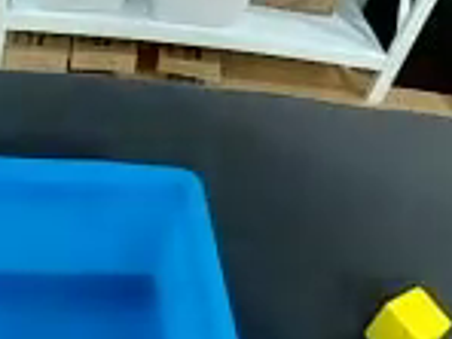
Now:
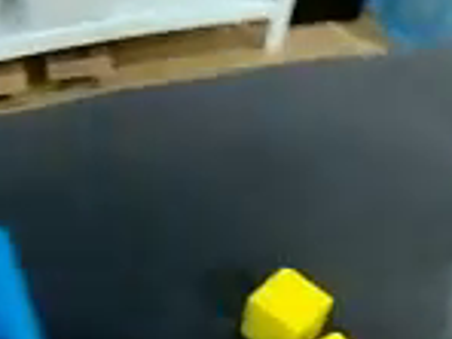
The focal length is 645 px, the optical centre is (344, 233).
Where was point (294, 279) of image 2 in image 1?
[424, 299]
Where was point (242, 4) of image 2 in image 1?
[355, 50]
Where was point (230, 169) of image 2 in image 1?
[371, 192]
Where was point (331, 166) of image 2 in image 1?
out of view
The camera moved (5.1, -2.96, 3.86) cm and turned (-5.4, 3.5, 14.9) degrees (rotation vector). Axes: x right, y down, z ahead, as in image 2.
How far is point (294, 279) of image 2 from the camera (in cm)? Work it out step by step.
Same point in image 1: (424, 299)
Lens distortion: small
Without the rotation = (424, 299) rotated by (5.4, -3.5, -14.9) degrees = (391, 221)
Parallax in x = 391 - 294 = 97 px
Pixels from centre = 391 - 344 = 47 px
Depth = (focal length · move right - pixels from centre · move ahead) / parallax = (645 · 5.1 - 47 · 3.86) / 97 = (3289.5 - 181.42) / 97 = 3108.08 / 97 = 32.0 cm
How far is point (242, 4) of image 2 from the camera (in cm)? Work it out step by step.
Same point in image 1: (355, 50)
Lens distortion: too large to triangulate
Estimated depth ≈ 166.0 cm
